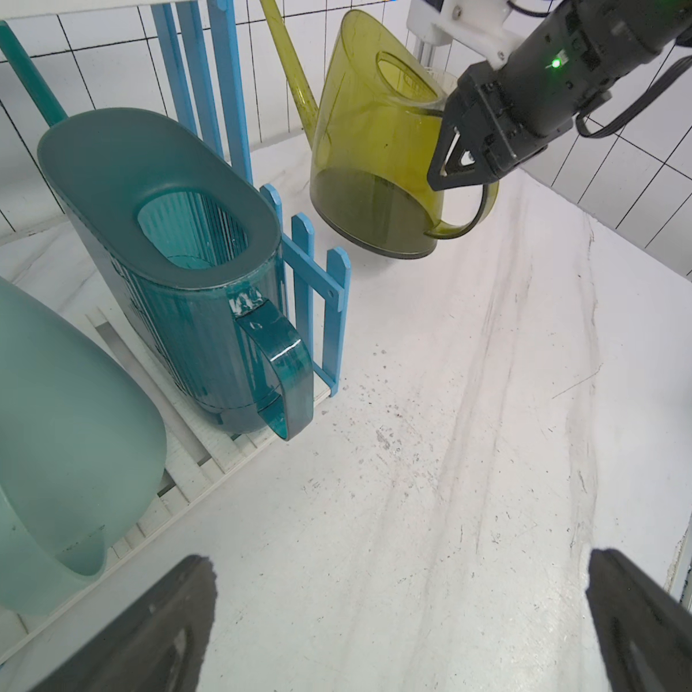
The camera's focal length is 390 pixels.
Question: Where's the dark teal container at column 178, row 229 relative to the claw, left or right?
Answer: left

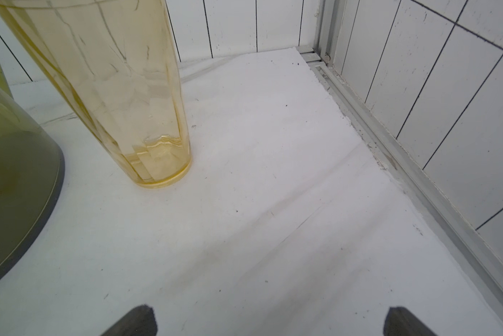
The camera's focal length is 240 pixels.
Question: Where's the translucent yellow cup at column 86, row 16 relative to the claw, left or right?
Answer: left

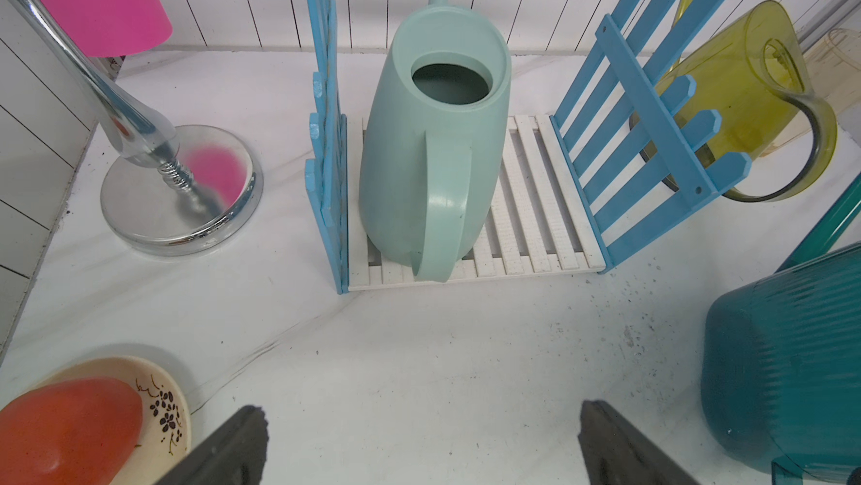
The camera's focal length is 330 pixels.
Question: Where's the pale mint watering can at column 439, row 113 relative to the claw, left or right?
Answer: right

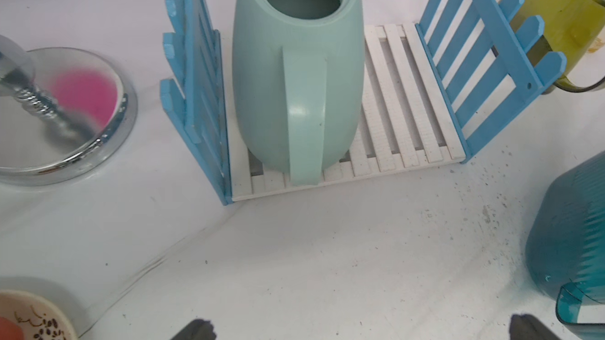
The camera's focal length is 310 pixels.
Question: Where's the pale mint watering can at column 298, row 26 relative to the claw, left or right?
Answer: left

